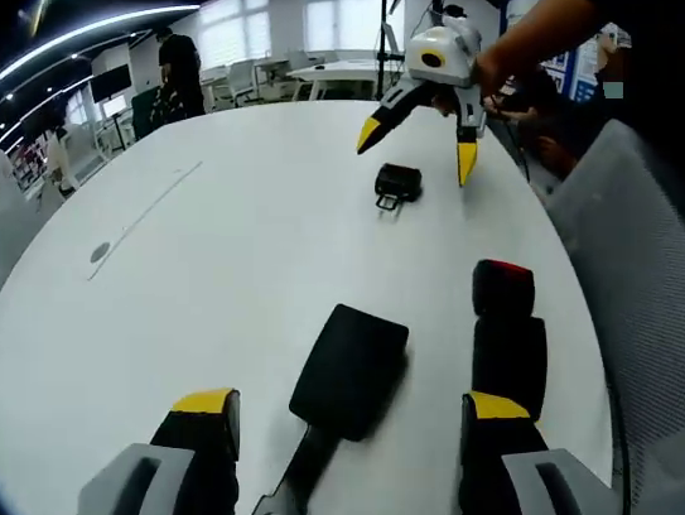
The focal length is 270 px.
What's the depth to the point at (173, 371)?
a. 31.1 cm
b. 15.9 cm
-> b. 15.9 cm
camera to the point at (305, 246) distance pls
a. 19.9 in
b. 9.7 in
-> b. 9.7 in
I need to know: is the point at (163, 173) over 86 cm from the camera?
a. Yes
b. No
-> b. No
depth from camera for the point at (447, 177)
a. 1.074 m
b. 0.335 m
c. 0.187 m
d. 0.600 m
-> b. 0.335 m
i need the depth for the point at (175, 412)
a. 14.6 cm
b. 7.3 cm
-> b. 7.3 cm
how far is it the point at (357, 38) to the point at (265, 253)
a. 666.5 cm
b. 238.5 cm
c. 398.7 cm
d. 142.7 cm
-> c. 398.7 cm
